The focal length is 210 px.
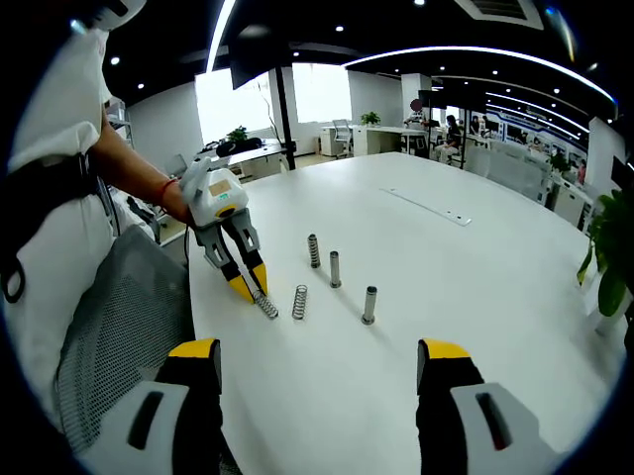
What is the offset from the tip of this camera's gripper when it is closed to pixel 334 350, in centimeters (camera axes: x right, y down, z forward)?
(1.2, 5.9, 9.5)

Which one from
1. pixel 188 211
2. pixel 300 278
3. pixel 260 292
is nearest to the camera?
pixel 188 211

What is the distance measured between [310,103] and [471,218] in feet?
16.758

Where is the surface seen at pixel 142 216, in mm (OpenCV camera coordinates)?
(-1061, -177, 903)

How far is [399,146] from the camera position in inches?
151.47

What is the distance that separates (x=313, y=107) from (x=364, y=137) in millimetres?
1839

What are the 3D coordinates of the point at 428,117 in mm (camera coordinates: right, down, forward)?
(2166, -2582, 3207)

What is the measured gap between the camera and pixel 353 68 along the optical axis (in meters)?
4.028

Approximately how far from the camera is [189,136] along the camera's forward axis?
3.249 metres

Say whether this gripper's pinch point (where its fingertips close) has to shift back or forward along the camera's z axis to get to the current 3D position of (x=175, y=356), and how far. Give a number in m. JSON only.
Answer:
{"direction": "back", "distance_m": 0.024}

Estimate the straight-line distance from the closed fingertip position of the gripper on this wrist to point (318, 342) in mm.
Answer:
119

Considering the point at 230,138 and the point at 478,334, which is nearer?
the point at 478,334

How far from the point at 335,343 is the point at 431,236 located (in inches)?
11.86

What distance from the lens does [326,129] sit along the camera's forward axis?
4333 mm

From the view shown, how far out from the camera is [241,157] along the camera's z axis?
37.93 inches

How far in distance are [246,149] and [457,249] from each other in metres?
2.285

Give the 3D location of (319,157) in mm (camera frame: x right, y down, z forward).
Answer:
(-20, -2074, 4627)

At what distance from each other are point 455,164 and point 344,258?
4.144 m

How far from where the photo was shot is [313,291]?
11.93 inches

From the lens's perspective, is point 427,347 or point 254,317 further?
point 254,317

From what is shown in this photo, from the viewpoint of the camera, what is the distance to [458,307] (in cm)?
24.2

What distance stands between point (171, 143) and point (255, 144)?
2.685 m

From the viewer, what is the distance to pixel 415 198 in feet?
1.801

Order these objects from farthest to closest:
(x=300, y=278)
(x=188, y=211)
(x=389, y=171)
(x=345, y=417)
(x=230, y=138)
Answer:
(x=230, y=138), (x=389, y=171), (x=300, y=278), (x=188, y=211), (x=345, y=417)

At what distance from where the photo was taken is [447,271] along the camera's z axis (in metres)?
0.303

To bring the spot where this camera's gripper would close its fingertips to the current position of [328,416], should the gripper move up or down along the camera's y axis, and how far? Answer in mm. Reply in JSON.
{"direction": "down", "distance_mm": 105}

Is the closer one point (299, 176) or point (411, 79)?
point (299, 176)
